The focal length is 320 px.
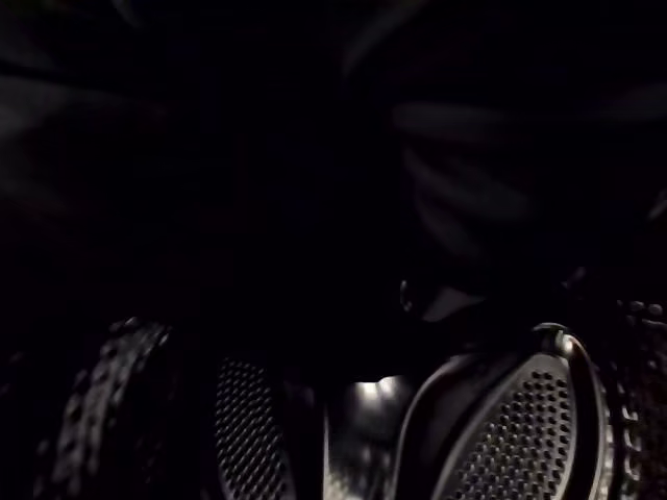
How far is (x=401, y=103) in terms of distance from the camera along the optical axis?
7.5 centimetres

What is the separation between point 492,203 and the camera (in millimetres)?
87

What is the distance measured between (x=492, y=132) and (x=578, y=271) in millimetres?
53

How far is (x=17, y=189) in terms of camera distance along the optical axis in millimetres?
83

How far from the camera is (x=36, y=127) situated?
0.08m

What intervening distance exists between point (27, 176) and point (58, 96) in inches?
0.87

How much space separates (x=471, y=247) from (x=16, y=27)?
12.4 cm

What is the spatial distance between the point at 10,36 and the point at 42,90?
11 millimetres

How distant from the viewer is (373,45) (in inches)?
2.61

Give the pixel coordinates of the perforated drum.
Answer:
(520, 427)

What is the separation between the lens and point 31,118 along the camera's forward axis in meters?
0.08

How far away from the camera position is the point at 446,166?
0.09 meters

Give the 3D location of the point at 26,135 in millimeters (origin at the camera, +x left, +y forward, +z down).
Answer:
(76, 78, -32)

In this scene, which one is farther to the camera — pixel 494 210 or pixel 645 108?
pixel 494 210

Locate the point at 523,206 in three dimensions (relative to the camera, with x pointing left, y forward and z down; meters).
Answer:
(-0.048, 0.086, -0.016)

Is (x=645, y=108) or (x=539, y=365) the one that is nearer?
(x=645, y=108)

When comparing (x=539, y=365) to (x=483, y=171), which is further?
(x=539, y=365)

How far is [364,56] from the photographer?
0.07m
